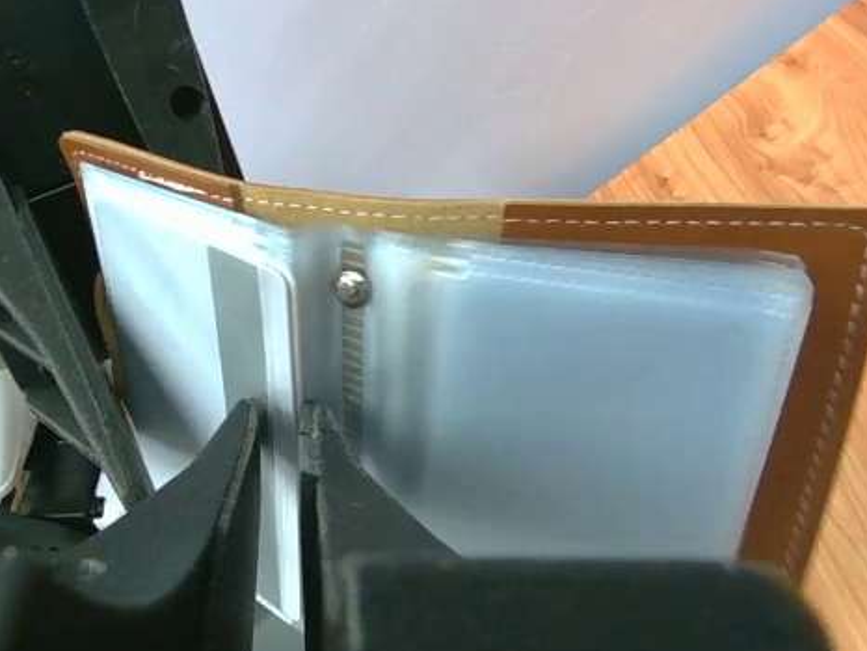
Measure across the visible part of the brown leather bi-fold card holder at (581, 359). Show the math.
Physical size ≈ 13.8 cm
Edges: (117, 369), (843, 438)
Apparent size = sqrt((843 - 117)^2 + (438 - 369)^2) = 729 px
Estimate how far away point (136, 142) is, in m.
0.186
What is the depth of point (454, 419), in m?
0.133
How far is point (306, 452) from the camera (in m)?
0.116
